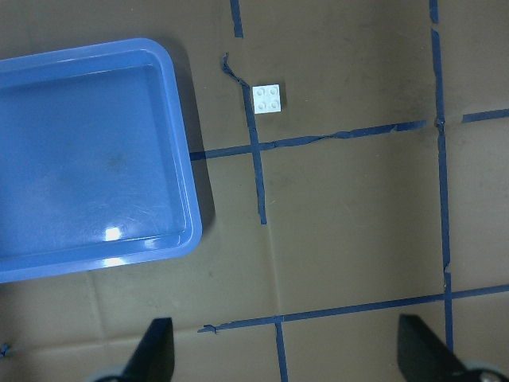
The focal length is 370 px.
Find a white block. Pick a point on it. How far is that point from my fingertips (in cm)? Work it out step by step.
Where the fingertips would meet: at (283, 325), depth ≈ 16.0 cm
White block: at (266, 95), depth ≈ 44.0 cm
Forward = object depth - fingertip depth = 44.0 - 16.0 = 28.0 cm
Right of the fingertips ≈ 0.0 cm
Down from the fingertips ≈ -17.2 cm
Distance = sqrt(forward^2 + right^2 + down^2) = sqrt(28.0^2 + 0.0^2 + (-17.2)^2) = 32.9 cm
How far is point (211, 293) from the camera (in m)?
0.50
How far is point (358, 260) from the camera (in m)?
0.50
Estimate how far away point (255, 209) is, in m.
0.48
